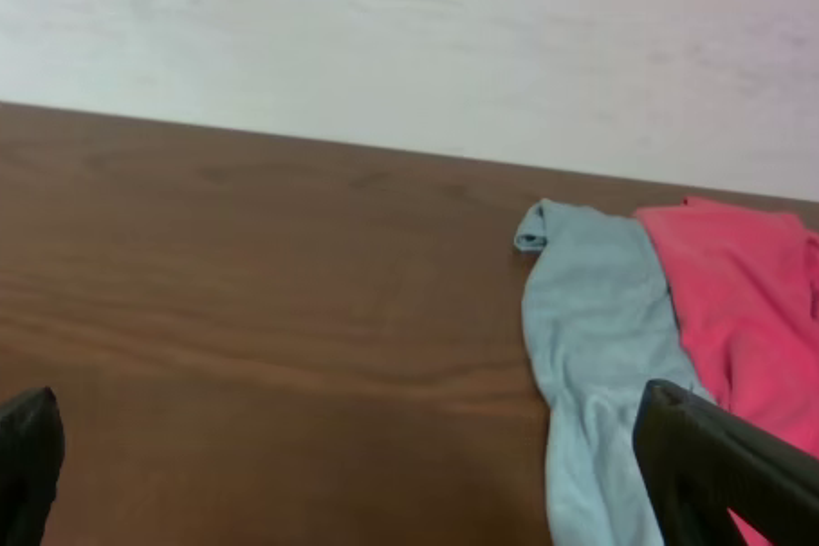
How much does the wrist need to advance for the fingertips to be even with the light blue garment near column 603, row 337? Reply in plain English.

Along the gripper's pointing direction, the light blue garment near column 603, row 337 lies ahead of the fingertips by 23.9 centimetres.

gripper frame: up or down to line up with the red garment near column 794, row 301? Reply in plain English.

For pointing at the red garment near column 794, row 301, the required vertical shift in the gripper's frame is down.

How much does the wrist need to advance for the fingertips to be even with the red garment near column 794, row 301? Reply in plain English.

Along the gripper's pointing direction, the red garment near column 794, row 301 lies ahead of the fingertips by 27.1 centimetres.

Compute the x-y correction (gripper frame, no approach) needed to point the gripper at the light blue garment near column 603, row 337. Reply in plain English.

In the gripper's frame, pointing the fingers straight at the light blue garment near column 603, row 337 calls for a shift of 16.6 centimetres to the right and 15.4 centimetres down.

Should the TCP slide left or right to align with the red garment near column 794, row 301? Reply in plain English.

To line up with the red garment near column 794, row 301, the gripper must shift right.

